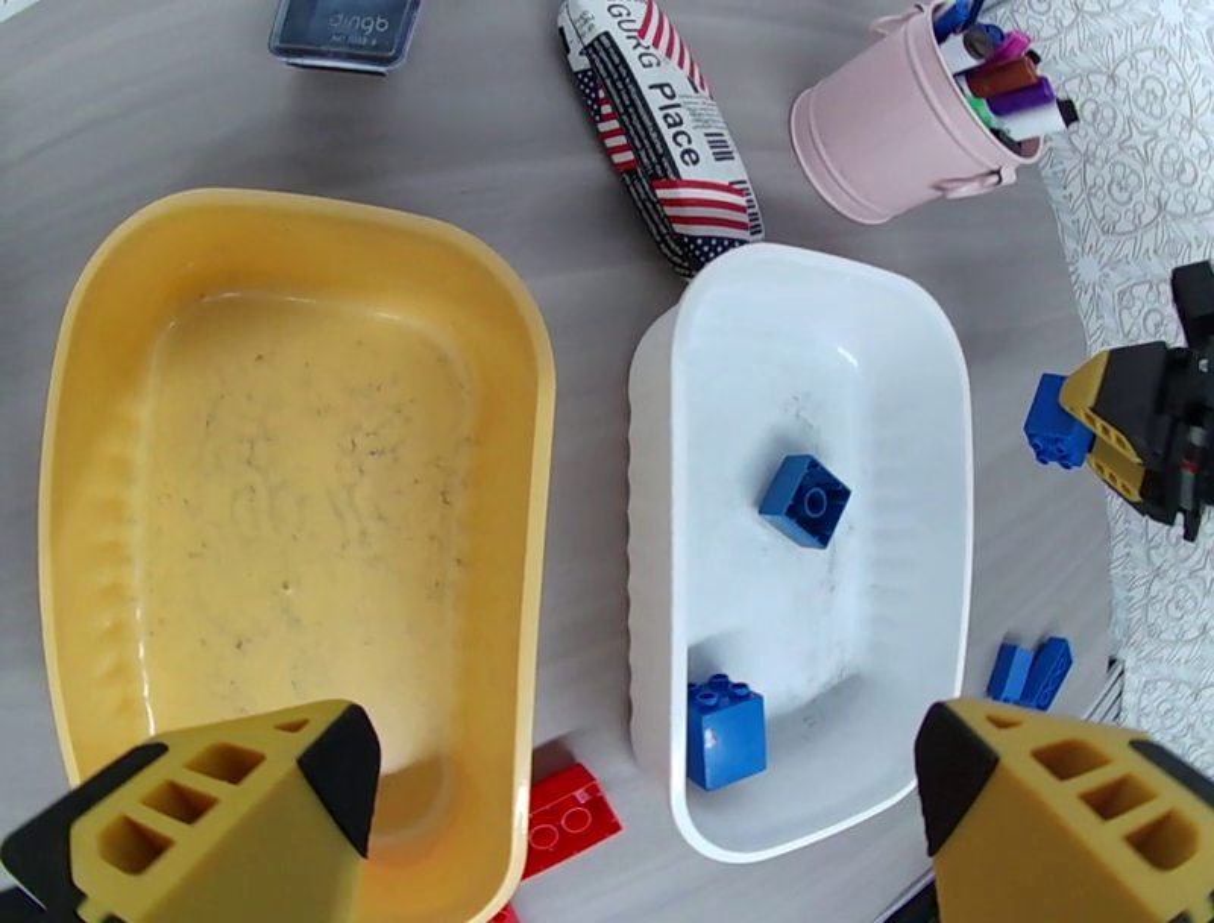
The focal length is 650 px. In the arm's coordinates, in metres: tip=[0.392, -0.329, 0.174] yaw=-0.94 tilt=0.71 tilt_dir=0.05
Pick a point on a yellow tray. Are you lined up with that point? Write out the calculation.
Yellow tray: at (296, 450)
Where the gripper would land if lowered vertically: (451, 610)
Gap right in the picture ~ -0.060 m
Gap up in the picture ~ 0.059 m
Picture right, in the arm's axes = (cos(yaw), sin(yaw)) = (cos(-0.94), sin(-0.94)) = (0.590, -0.808)
Picture up, in the arm's axes = (-sin(yaw), cos(yaw)) = (0.808, 0.590)
Move = gap right * picture right + gap up * picture up = -0.060 * (0.590, -0.808) + 0.059 * (0.808, 0.590) = (0.012, 0.083) m
New position = tip + move = (0.392, -0.329) + (0.012, 0.083) = (0.404, -0.246) m
Distance to move = sqrt(0.012**2 + 0.083**2) = 0.084 m
Lined up (within 0.02 m)? 0.084 >= 0.02, so no
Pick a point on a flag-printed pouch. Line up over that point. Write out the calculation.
Flag-printed pouch: at (642, 88)
Where the gripper would land if lowered vertically: (451, 610)
Gap right in the picture ~ 0.060 m
Gap up in the picture ~ 0.215 m
Picture right, in the arm's axes = (cos(yaw), sin(yaw)) = (cos(-0.94), sin(-0.94)) = (0.590, -0.808)
Picture up, in the arm's axes = (-sin(yaw), cos(yaw)) = (0.808, 0.590)
Move = gap right * picture right + gap up * picture up = 0.060 * (0.590, -0.808) + 0.215 * (0.808, 0.590) = (0.209, 0.078) m
New position = tip + move = (0.392, -0.329) + (0.209, 0.078) = (0.601, -0.251) m
Distance to move = sqrt(0.209**2 + 0.078**2) = 0.223 m
Lined up before the move (within 0.02 m)? 0.223 >= 0.02, so no
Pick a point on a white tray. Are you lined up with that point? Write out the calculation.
White tray: at (789, 351)
Where the gripper would land if lowered vertically: (451, 610)
Gap right in the picture ~ 0.157 m
Gap up in the picture ~ 0.116 m
Picture right, in the arm's axes = (cos(yaw), sin(yaw)) = (cos(-0.94), sin(-0.94)) = (0.590, -0.808)
Picture up, in the arm's axes = (-sin(yaw), cos(yaw)) = (0.808, 0.590)
Move = gap right * picture right + gap up * picture up = 0.157 * (0.590, -0.808) + 0.116 * (0.808, 0.590) = (0.186, -0.058) m
New position = tip + move = (0.392, -0.329) + (0.186, -0.058) = (0.578, -0.387) m
Distance to move = sqrt(0.186**2 + (-0.058)**2) = 0.195 m
Lined up (within 0.02 m)? 0.195 >= 0.02, so no
